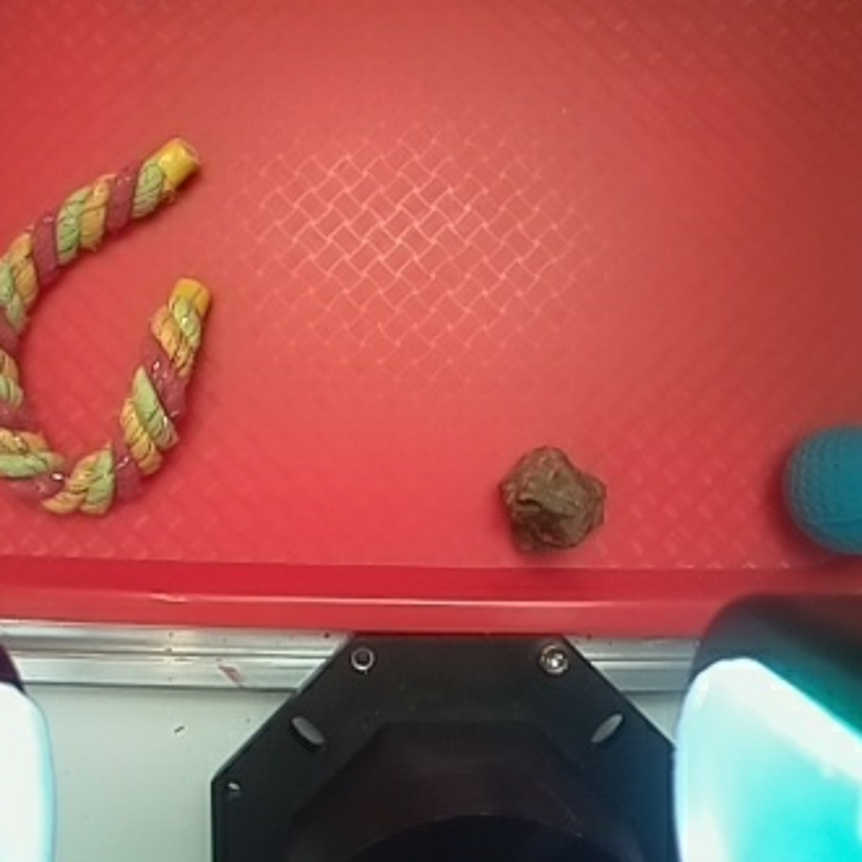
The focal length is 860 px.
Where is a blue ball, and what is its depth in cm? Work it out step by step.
Pixel: (852, 488)
Edge pixels: (855, 425), (855, 556)
Apparent size = 556 − 425 = 131 px
Physical size ≈ 4.1 cm
Depth = focal length × physical size ÷ apparent size = 860 × 4.1 ÷ 131 = 26.9 cm
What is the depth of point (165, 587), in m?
0.277
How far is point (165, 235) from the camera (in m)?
0.300
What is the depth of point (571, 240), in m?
0.293
